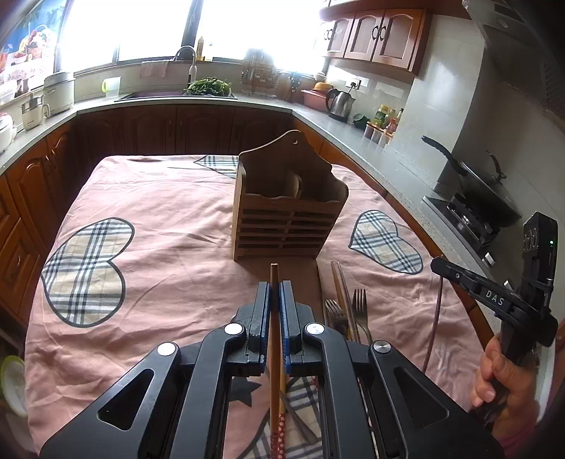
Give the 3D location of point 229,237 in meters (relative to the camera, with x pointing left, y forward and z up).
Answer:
(0.070, 0.356, -0.009)

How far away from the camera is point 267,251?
32.6cm

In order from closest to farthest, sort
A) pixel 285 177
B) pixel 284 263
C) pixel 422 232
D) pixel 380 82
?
pixel 285 177 < pixel 284 263 < pixel 422 232 < pixel 380 82

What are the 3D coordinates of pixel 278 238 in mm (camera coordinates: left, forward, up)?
(-10, 310, -9)

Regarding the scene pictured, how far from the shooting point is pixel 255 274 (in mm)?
308

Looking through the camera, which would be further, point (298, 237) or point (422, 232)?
point (422, 232)

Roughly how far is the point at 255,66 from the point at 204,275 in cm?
160.0

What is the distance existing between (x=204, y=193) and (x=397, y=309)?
418 mm

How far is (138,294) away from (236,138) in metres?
1.248

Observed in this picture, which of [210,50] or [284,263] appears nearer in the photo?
[284,263]

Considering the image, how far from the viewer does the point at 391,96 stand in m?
1.054

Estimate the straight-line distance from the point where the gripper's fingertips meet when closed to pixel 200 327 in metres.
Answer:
0.149

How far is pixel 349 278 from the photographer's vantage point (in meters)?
0.341

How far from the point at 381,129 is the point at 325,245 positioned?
3.202 feet

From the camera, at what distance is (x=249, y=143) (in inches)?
52.35

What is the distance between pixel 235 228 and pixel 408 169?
893 millimetres

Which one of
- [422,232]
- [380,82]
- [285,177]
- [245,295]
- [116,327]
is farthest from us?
[380,82]

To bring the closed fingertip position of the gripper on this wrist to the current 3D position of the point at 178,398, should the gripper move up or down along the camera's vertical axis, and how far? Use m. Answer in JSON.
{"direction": "down", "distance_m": 0.018}

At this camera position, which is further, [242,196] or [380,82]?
[380,82]

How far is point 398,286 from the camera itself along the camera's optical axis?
0.346 metres

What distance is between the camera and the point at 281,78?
1.385 meters

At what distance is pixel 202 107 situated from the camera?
1.078 m

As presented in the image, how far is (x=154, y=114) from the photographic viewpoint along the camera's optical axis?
39.53 inches

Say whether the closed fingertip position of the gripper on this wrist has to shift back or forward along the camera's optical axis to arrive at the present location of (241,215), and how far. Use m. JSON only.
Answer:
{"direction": "forward", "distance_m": 0.139}

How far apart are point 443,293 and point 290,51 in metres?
2.111

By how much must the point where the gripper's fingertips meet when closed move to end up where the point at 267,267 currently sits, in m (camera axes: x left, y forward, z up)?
(0.006, 0.193, -0.018)

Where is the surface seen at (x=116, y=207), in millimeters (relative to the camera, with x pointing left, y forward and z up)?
(295, 336, 46)
